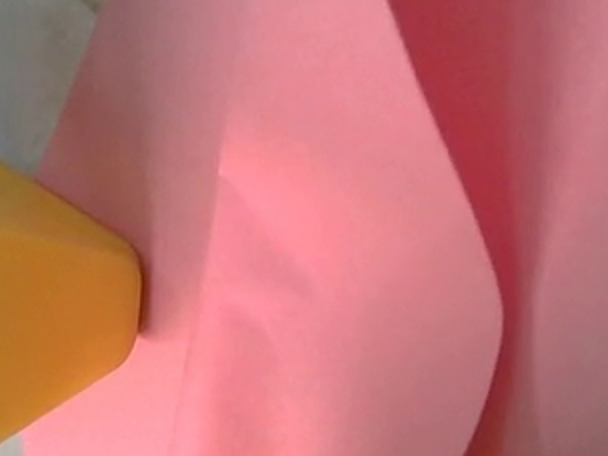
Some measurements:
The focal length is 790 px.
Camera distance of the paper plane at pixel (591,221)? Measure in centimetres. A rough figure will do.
6cm
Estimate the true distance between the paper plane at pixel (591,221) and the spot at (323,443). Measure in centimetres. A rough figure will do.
4cm
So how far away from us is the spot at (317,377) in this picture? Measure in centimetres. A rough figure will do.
8cm
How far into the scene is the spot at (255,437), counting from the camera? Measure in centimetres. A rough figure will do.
9cm
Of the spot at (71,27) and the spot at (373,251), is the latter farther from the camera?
nope
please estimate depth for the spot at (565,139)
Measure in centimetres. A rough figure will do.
6cm
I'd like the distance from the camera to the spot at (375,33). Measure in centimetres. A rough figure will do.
7cm
